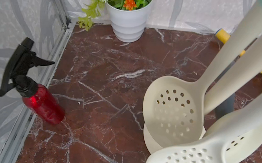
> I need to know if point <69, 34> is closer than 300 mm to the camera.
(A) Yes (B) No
(B) No
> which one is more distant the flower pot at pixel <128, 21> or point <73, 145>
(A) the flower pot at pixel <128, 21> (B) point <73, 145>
(A) the flower pot at pixel <128, 21>
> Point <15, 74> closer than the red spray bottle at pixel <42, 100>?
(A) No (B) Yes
(B) Yes
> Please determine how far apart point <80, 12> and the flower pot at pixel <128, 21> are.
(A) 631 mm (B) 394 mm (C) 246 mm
(C) 246 mm
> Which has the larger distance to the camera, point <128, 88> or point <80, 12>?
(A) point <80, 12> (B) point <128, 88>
(A) point <80, 12>
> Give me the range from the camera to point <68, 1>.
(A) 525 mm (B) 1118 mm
(A) 525 mm
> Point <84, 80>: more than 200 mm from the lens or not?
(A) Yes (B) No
(A) Yes
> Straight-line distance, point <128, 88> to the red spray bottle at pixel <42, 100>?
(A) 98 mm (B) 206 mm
(B) 206 mm
